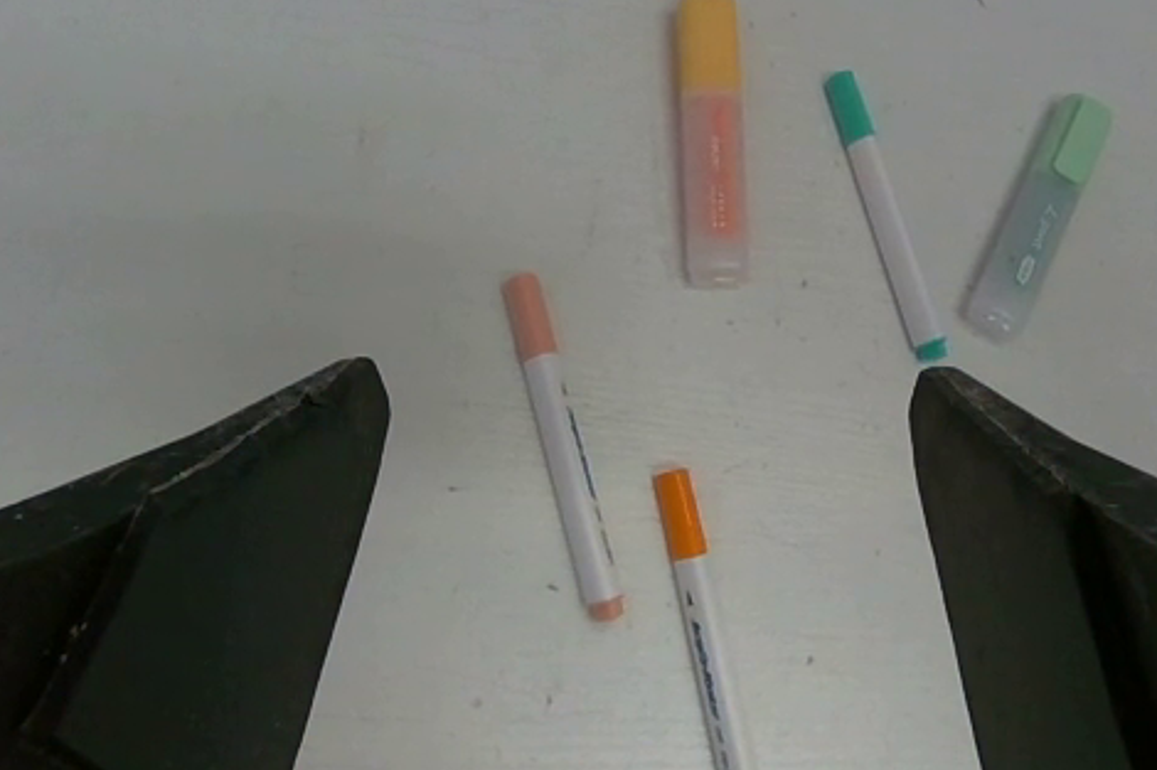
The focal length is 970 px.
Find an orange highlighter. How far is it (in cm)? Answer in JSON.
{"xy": [705, 20], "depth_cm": 38.0}
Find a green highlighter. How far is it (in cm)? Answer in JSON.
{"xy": [1076, 131], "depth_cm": 40.6}
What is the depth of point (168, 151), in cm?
33.8
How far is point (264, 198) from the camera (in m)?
0.34
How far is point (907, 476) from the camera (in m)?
0.36
